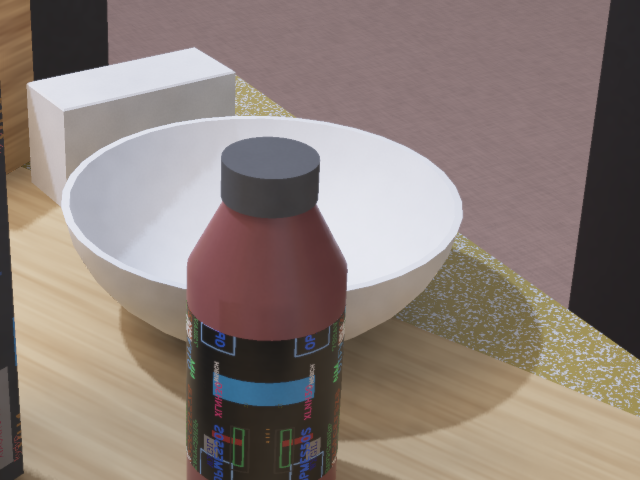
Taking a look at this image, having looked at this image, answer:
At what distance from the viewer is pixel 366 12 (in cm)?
280.6

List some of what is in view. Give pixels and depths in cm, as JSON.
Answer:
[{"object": "bottle", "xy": [265, 323], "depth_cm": 46.4}]

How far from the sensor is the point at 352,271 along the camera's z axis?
64.3 cm

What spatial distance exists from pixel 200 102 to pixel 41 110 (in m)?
0.073

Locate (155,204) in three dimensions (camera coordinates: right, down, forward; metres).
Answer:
(-0.070, -0.015, 0.653)

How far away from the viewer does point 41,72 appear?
0.998 meters

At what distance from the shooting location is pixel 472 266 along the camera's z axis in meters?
0.664

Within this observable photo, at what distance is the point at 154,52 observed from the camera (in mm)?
2590

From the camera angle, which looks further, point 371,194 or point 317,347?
point 371,194

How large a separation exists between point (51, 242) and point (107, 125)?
2.31 inches

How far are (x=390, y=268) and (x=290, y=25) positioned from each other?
2.137 meters

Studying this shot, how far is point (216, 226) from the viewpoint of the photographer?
470 millimetres

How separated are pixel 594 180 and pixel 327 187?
42.2 cm

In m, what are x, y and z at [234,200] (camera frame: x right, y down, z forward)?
(-0.026, -0.012, 0.460)

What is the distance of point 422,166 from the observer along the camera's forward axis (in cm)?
63.8

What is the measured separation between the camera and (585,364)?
1.963ft

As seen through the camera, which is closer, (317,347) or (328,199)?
(317,347)

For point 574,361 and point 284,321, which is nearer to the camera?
point 284,321
